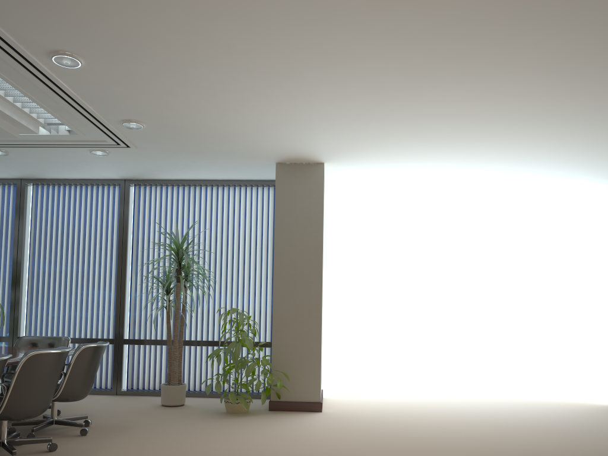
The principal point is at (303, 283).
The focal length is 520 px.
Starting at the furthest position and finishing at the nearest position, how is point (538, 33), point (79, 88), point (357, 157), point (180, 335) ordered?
1. point (180, 335)
2. point (357, 157)
3. point (79, 88)
4. point (538, 33)

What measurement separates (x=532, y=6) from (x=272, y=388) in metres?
4.66

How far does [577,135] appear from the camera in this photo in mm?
5343

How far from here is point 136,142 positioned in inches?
230

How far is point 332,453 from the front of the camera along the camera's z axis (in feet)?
14.4

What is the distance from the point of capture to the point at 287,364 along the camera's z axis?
6339 mm

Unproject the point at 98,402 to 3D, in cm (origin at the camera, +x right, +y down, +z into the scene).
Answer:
(-262, 152, 669)

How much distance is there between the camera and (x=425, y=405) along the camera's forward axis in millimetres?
6872

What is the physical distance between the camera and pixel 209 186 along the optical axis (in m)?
7.49

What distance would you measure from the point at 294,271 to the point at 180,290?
1.45m

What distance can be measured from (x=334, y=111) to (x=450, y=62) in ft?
4.12

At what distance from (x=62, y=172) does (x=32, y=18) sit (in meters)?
4.06

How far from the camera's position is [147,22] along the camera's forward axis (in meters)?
3.41

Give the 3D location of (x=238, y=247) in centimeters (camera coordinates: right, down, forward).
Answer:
(-93, -51, 747)

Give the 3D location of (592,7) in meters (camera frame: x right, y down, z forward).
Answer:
(1.74, -1.67, 3.16)

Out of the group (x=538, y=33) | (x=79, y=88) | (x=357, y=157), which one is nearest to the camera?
(x=538, y=33)

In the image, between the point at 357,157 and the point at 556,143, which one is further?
the point at 357,157

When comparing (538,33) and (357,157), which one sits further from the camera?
(357,157)

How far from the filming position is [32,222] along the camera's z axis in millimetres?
7584

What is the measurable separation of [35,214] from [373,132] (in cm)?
518

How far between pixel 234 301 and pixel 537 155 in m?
4.27

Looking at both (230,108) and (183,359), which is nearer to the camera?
(230,108)

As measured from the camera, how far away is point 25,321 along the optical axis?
7546 millimetres
